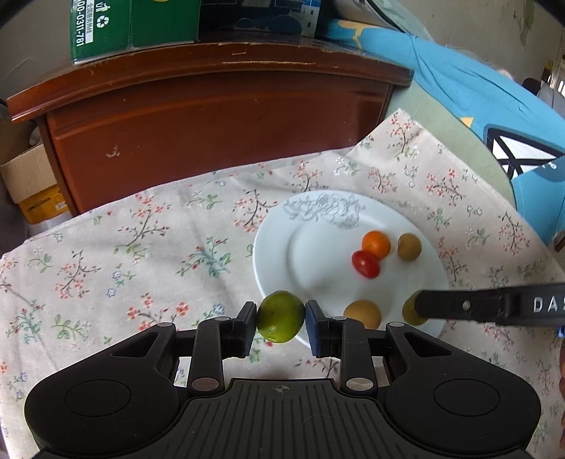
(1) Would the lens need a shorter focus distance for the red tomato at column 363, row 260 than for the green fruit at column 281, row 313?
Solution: no
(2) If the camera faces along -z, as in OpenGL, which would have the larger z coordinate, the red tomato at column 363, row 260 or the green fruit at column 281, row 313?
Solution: the green fruit
